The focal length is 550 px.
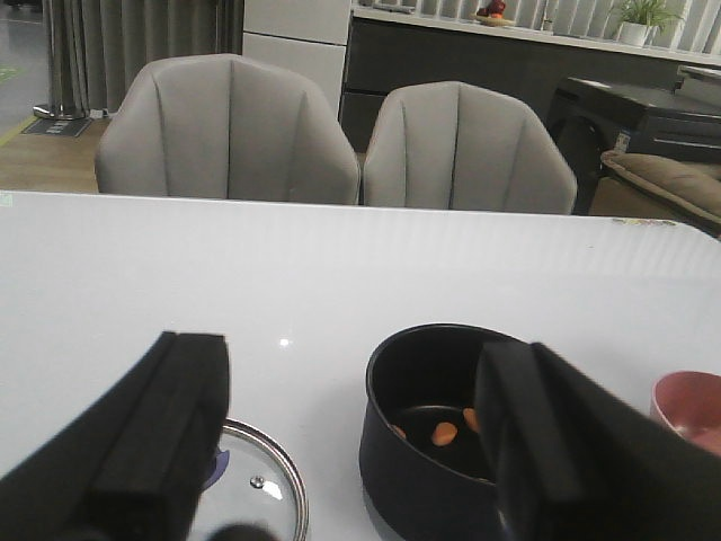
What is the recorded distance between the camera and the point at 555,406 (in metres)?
0.091

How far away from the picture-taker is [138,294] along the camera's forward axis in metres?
0.610

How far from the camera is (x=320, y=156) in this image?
1.110 metres

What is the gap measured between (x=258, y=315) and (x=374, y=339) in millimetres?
130

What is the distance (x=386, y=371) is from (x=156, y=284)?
316 millimetres

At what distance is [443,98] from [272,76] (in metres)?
0.384

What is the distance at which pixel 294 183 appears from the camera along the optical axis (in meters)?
1.144

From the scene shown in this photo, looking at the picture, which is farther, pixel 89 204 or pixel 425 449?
pixel 89 204

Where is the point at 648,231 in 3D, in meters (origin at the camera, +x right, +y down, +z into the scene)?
(0.522, -0.025, 1.012)

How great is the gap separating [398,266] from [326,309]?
15.8 centimetres

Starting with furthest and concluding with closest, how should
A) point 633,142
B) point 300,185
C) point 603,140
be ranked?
1. point 603,140
2. point 633,142
3. point 300,185

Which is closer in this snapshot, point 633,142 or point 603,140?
point 633,142

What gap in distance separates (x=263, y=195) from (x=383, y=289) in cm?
54.6

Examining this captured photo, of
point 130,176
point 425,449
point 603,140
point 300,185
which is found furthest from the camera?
point 603,140

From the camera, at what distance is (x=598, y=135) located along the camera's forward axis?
212.3 cm

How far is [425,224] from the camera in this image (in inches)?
35.53

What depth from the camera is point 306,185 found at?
113.2cm

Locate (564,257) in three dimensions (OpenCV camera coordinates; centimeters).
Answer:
(31.5, 1.9, 85.7)

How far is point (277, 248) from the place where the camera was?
0.755 metres

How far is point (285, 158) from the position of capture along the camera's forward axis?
114.0cm

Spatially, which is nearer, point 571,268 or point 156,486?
point 156,486

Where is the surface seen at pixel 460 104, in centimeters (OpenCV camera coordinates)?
(22.5, -32.1, 126.0)

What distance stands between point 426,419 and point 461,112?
91.0 cm
